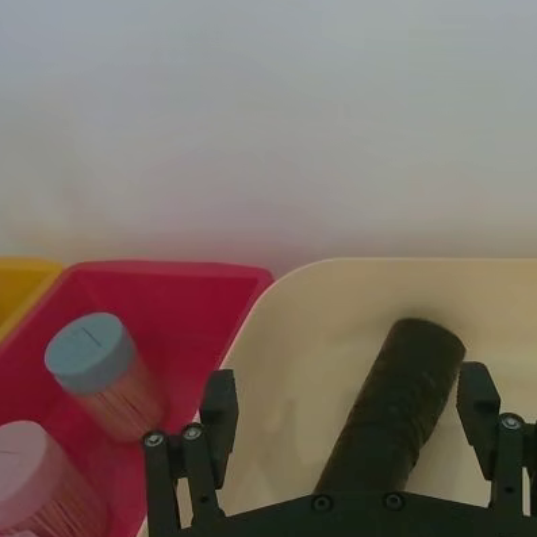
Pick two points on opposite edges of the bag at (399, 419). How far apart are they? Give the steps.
Physical size ≈ 4.6 cm
Edge pixels: (356, 398), (430, 434)
Size in pixels = sqrt((430 - 356)^2 + (434 - 398)^2) = 82 px
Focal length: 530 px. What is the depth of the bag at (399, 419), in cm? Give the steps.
Distance from the camera = focal length * physical size / size in pixels = 530 * 4.6 / 82 = 29.7 cm
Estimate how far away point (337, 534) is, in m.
0.11
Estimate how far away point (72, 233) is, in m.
0.49
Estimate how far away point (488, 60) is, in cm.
29.0
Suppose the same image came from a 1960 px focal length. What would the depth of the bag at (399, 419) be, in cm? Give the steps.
Distance from the camera = focal length * physical size / size in pixels = 1960 * 4.6 / 82 = 110.0 cm
